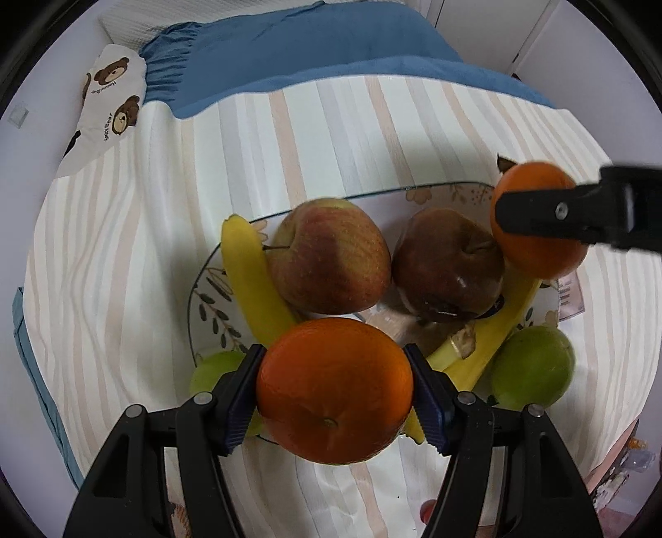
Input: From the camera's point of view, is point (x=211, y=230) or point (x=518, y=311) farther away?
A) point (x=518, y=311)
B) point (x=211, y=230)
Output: B
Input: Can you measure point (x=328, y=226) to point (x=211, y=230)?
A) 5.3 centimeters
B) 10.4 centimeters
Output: B
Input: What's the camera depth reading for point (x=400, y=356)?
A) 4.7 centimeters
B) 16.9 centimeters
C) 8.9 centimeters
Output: C
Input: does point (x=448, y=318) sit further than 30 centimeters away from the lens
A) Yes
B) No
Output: B
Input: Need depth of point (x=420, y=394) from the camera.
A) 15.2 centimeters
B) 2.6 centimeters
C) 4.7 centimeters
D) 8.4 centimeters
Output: D
